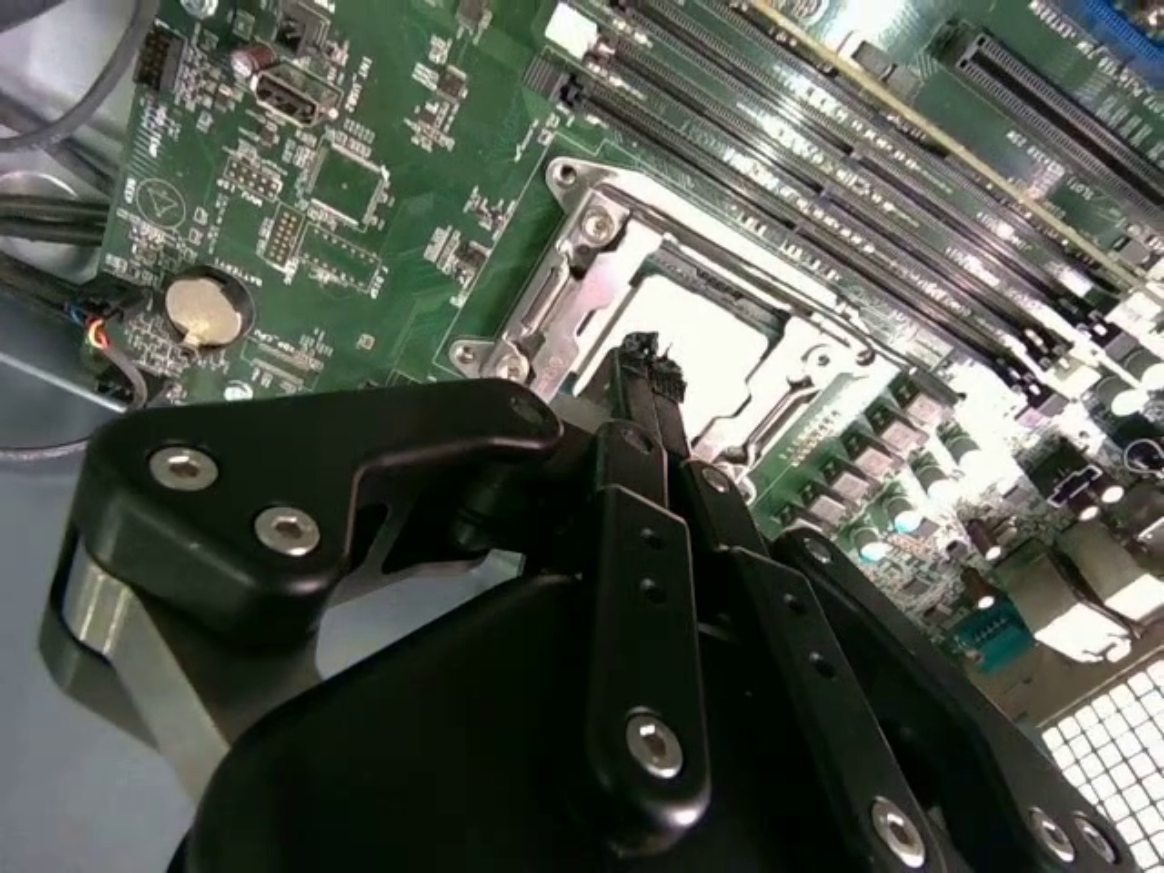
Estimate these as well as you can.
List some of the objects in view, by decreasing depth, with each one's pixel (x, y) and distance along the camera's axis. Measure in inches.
1. cylindrical capacitor: [977, 588]; 9.1 in
2. cylindrical capacitor: [866, 541]; 8.8 in
3. cylindrical capacitor: [979, 531]; 8.8 in
4. cylindrical capacitor: [901, 513]; 8.5 in
5. cylindrical capacitor: [939, 488]; 8.3 in
6. cylindrical capacitor: [963, 450]; 8.1 in
7. cylindrical capacitor: [1106, 490]; 8.0 in
8. cylindrical capacitor: [1112, 391]; 7.6 in
9. cylindrical capacitor: [1146, 368]; 7.4 in
10. green motherboard: [313, 195]; 7.0 in
11. black expansion slot: [744, 137]; 6.4 in
12. black expansion slot: [1079, 137]; 6.1 in
13. black expansion slot: [668, 26]; 6.0 in
14. cylindrical capacitor: [248, 60]; 5.9 in
15. gray cable: [97, 95]; 5.1 in

